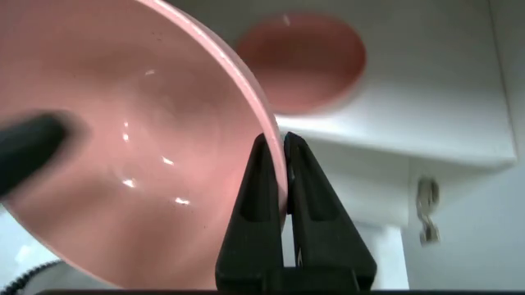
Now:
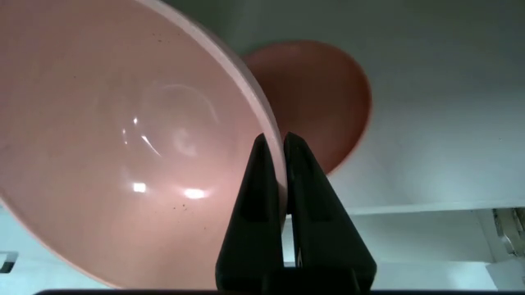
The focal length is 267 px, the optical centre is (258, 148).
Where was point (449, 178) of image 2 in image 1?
[392, 127]
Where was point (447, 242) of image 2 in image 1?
[379, 207]
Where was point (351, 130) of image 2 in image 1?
[342, 82]
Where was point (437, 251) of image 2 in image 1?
[370, 212]
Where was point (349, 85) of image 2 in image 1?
[350, 55]
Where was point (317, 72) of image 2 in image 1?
[331, 40]
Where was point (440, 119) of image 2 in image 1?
[400, 93]
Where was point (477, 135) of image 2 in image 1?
[417, 108]
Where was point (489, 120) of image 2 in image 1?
[427, 102]
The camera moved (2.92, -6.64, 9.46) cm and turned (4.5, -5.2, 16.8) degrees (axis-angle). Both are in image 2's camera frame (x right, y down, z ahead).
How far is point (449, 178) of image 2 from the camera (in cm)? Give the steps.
Same point in image 1: (392, 127)
Lens distortion: small
With the camera's turn undone = (392, 127) rotated by (-4.5, 5.2, -16.8) degrees = (413, 104)
Disparity in y = 104 − 178 = -74 px
Pixels from centre = 104 − 148 = -44 px
Depth = (focal length × move down − pixels from centre × move ahead) / disparity = (267 × (-6.64) − (-44) × 9.46) / (-74) = (-1772.88 − (-416.24)) / (-74) = -1356.64 / (-74) = 18.3 cm
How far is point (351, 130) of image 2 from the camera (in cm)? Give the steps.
Same point in image 1: (342, 82)
Lens distortion: small
With the camera's turn undone = (342, 82) rotated by (-4.5, 5.2, -16.8) degrees = (347, 77)
Disparity in y = 77 − 130 = -53 px
Pixels from centre = 77 − 148 = -71 px
Depth = (focal length × move down − pixels from centre × move ahead) / disparity = (267 × (-6.64) − (-71) × 9.46) / (-53) = (-1772.88 − (-671.66)) / (-53) = -1101.22 / (-53) = 20.8 cm
